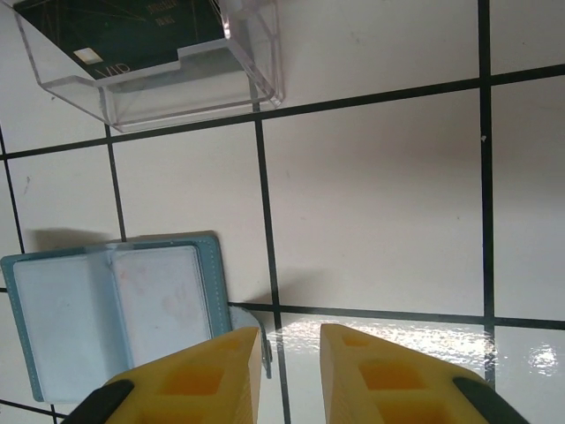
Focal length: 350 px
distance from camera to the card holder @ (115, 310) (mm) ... 221
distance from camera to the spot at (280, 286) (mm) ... 183
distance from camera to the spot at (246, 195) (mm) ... 182
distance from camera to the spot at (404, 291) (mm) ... 161
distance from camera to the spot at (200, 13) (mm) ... 138
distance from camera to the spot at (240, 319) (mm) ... 194
